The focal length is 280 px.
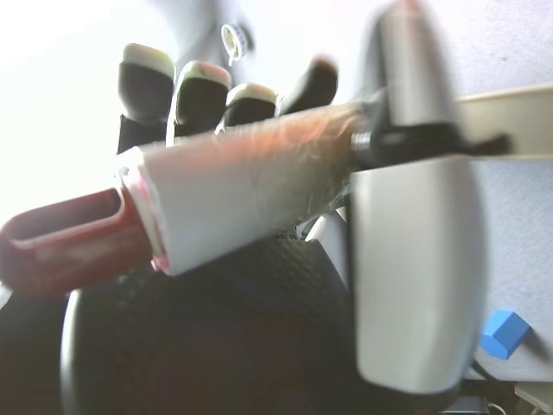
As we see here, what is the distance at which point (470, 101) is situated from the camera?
0.589ft

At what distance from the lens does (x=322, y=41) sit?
289 millimetres
